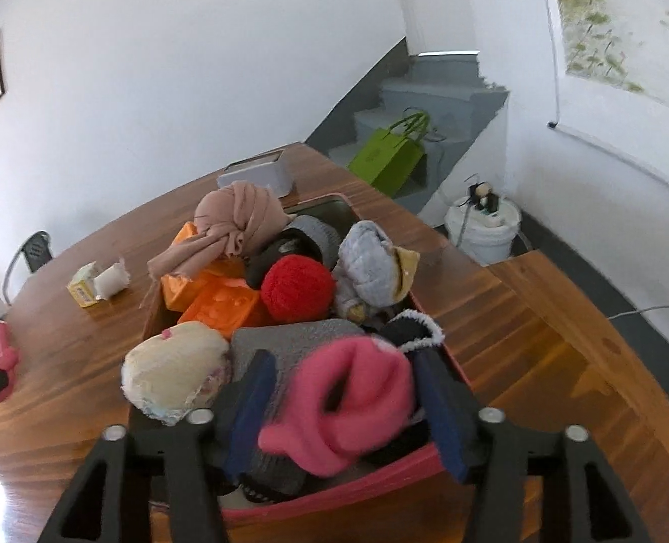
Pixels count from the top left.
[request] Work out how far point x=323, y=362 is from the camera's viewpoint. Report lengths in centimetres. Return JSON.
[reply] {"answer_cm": 10.7}
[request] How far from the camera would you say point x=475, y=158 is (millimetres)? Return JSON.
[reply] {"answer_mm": 1158}
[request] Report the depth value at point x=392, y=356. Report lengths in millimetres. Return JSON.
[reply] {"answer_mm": 105}
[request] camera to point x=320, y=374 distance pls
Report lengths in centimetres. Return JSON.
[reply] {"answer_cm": 10.6}
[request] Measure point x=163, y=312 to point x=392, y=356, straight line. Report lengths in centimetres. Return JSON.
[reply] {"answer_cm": 19.2}
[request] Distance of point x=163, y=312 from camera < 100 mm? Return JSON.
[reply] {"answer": false}
